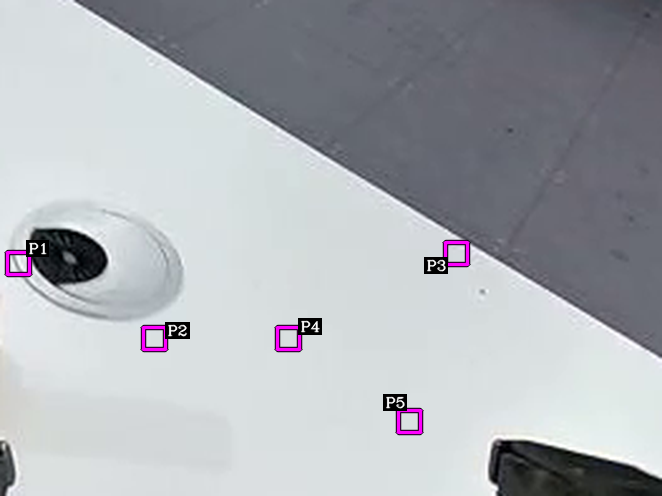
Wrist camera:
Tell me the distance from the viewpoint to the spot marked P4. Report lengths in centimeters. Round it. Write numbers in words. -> twenty-seven centimetres
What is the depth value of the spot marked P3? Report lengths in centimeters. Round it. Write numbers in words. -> thirty-five centimetres
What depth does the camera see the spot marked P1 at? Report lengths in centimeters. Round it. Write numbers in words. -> twenty-five centimetres
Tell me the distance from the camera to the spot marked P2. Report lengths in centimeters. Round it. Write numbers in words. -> twenty-five centimetres
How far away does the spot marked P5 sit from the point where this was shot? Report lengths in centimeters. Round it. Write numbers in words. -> twenty-six centimetres
